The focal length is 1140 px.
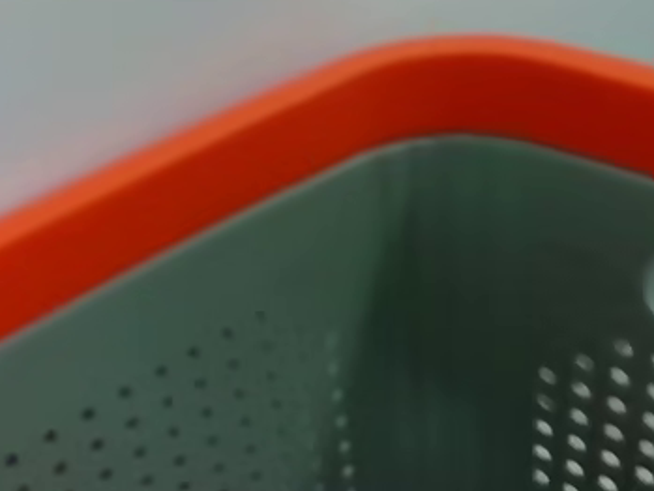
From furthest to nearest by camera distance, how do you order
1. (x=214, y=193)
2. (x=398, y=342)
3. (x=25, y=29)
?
(x=398, y=342) → (x=214, y=193) → (x=25, y=29)

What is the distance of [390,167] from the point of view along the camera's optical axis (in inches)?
11.38

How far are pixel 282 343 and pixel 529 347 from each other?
0.07 meters

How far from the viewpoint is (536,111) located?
0.902 ft

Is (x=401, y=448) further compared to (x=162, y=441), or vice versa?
(x=401, y=448)

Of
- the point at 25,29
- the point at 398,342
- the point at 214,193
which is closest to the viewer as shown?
the point at 25,29

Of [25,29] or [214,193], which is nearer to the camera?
[25,29]

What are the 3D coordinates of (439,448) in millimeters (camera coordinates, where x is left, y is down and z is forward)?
(-33, 60, 342)

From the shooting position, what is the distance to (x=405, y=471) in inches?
13.63

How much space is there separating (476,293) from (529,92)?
0.199 feet

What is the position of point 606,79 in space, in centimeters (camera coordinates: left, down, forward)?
(-6.3, -3.8, 26.1)

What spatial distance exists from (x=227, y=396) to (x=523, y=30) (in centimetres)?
14.4

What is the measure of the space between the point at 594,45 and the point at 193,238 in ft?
0.58

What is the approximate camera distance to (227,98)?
0.889ft

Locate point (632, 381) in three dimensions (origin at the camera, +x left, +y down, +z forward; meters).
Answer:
(-0.078, 0.035, 0.298)

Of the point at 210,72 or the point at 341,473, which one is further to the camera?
the point at 341,473

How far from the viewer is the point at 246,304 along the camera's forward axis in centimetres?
28.1

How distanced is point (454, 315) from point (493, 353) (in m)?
0.02

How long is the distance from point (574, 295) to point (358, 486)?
0.09m

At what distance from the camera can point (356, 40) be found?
11.61 inches

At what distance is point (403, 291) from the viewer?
0.31 meters

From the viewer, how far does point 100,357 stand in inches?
10.08

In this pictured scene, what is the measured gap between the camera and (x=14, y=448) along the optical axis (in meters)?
0.25
